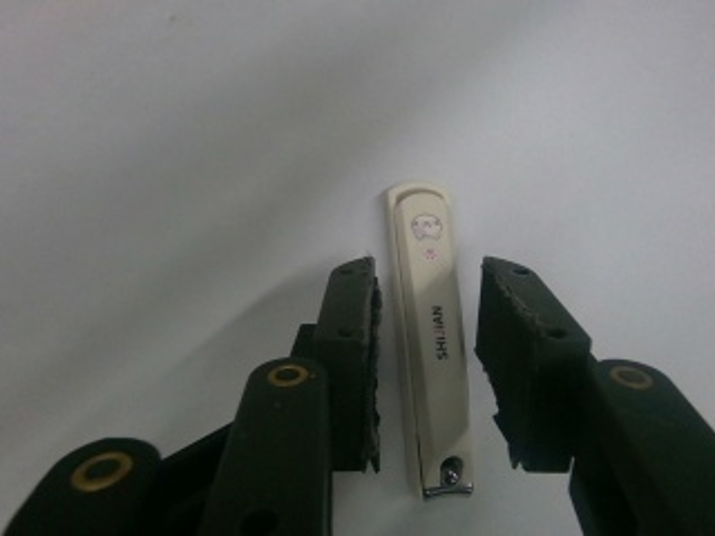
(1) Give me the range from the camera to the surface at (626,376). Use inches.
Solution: About 2.6 in.
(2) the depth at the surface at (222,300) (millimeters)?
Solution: About 117 mm.
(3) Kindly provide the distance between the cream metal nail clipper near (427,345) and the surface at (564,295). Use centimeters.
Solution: About 4.3 cm.
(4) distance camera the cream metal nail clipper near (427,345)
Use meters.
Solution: About 0.106 m.
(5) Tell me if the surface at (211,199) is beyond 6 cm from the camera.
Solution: Yes.
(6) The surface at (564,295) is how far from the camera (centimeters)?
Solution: About 12.3 cm.
